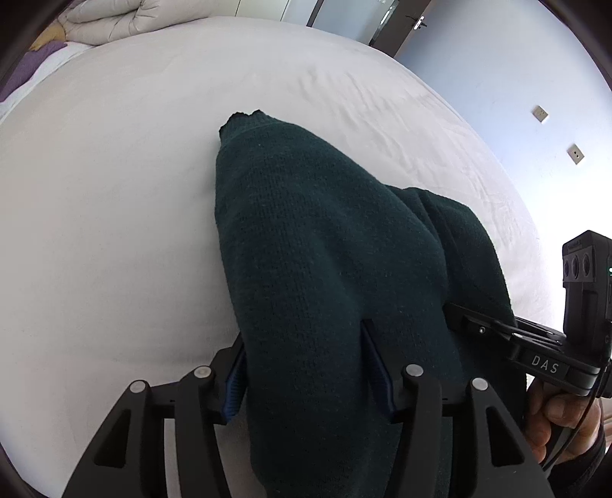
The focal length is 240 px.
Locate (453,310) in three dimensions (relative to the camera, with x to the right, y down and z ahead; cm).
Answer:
(10.1, 3.1, 13.6)

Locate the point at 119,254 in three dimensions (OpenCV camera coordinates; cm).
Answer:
(-10.8, -0.7, 10.4)

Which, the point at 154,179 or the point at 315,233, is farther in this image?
the point at 154,179

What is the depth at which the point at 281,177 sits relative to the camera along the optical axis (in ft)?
0.37

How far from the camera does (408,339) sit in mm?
112

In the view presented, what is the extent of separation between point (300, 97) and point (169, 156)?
17.8cm

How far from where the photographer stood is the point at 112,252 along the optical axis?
0.337 ft

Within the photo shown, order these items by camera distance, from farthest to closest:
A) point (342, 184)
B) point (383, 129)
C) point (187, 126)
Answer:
1. point (383, 129)
2. point (187, 126)
3. point (342, 184)

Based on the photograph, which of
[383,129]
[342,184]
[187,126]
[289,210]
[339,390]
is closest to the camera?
[339,390]

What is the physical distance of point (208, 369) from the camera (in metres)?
0.07

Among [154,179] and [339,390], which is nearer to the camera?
[339,390]

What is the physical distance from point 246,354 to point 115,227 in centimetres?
11.2

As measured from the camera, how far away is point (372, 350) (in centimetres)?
8.9

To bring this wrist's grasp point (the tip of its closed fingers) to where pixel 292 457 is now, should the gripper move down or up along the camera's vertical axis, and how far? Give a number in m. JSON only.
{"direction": "down", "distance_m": 0.044}

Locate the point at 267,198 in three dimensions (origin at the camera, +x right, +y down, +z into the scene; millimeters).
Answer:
(-18, -31, 106)

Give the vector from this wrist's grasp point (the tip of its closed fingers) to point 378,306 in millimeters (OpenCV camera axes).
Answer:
(37, -14, -17)

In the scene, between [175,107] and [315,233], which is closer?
[315,233]

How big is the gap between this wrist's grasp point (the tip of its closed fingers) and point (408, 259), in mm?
72

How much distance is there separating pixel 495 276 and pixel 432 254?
0.07 m

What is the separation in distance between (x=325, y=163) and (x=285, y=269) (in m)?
0.07

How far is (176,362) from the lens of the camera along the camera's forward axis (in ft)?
0.31

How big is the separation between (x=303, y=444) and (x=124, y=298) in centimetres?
11.2

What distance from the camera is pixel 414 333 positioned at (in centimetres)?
11.6

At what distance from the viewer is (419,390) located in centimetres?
6.1

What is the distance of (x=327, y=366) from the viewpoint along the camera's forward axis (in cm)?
8.4

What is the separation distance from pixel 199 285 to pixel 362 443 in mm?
113

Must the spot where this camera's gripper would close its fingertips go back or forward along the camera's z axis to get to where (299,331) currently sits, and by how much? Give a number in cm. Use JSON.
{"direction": "back", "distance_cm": 4.5}
